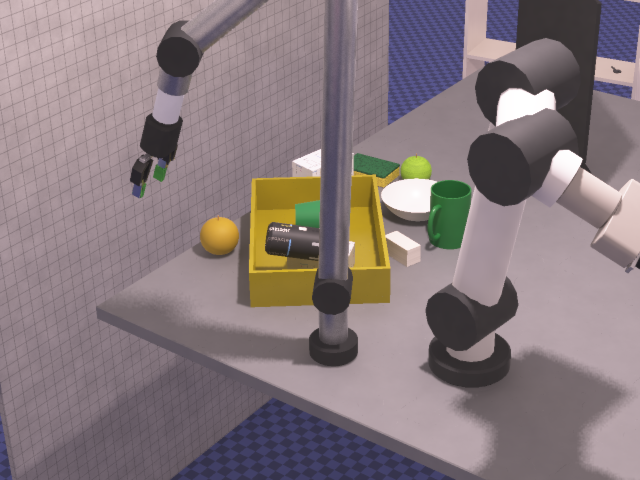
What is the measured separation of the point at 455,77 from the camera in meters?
5.583

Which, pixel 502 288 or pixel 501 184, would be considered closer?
pixel 501 184

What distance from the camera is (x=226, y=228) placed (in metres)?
2.452

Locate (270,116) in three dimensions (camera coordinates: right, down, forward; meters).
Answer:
(-0.125, -0.313, 3.163)

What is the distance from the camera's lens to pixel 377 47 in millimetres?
3479

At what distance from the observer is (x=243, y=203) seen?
317.7 centimetres

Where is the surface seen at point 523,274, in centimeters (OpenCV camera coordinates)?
(39.2, 6.7, 240.6)

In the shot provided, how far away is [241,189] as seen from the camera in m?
3.153

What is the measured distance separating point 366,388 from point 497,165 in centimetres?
55.3

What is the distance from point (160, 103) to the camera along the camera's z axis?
1932 mm

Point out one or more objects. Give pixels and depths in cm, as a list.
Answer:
- block (403,249): 242.7 cm
- sponge (376,168): 274.7 cm

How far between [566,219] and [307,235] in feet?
1.969

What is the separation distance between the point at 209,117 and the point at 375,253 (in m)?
0.690

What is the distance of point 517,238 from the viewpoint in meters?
2.527

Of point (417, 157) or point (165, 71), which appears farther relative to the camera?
point (417, 157)

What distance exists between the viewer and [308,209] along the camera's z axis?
2495 millimetres

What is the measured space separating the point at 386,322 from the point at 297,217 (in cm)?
33.9

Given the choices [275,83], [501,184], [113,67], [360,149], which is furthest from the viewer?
[275,83]
